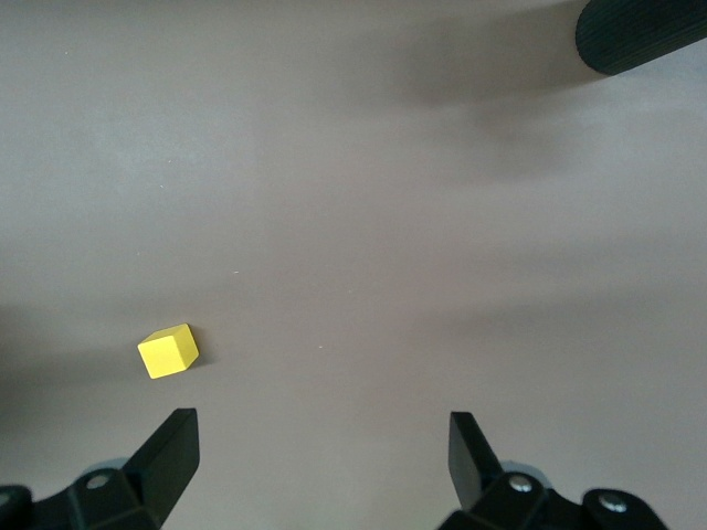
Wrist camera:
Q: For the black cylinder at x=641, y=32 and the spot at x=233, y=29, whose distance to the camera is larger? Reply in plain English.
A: The spot at x=233, y=29 is further.
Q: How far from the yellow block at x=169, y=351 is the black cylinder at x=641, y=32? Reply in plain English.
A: Roughly 61.6 cm.
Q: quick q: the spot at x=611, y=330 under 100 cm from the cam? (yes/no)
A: Yes
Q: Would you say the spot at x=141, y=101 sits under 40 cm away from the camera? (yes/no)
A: No
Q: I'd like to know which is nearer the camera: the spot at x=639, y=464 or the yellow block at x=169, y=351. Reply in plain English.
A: Pretty sure it's the yellow block at x=169, y=351.
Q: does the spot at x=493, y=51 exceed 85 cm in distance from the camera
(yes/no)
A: No
